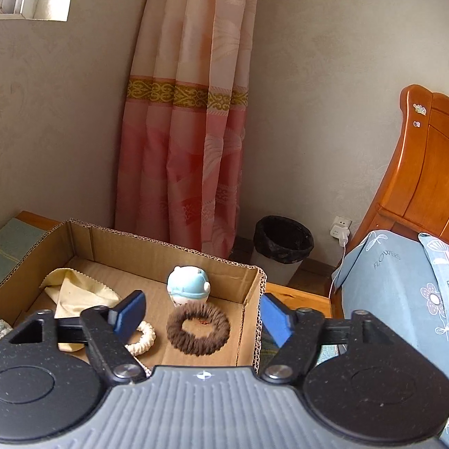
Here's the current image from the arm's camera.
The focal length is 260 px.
Question: Would a gripper starting at the right edge of the image have less or more risk of hitting the cream scrunchie at (146, 342) than one at the left edge?
Answer: Less

Question: If I want to set a napkin beside the brown scrunchie at (215, 318) on the side away from the cream scrunchie at (146, 342), which side of the brown scrunchie at (215, 318) is that in the image, right or left?
Answer: Right

Question: If the photo were rotated a quarter turn counterclockwise, would the cardboard box at (129, 262) end up nearer the top or bottom?
Answer: Bottom

